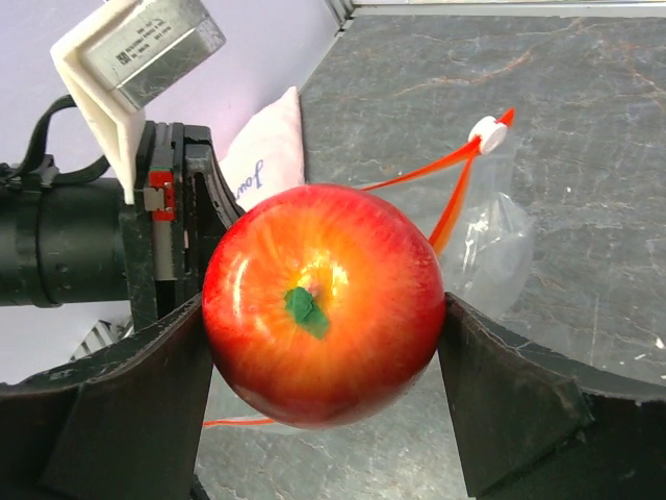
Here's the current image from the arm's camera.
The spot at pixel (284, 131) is 22 millimetres above the floor.
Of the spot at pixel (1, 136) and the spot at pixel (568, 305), the spot at pixel (568, 305) is lower.
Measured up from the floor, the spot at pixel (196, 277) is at 277 millimetres.
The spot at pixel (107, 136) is 338 millimetres above the floor.
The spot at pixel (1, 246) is 332 millimetres above the floor.
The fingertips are 268 millimetres off the floor.
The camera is 388 millimetres above the floor.
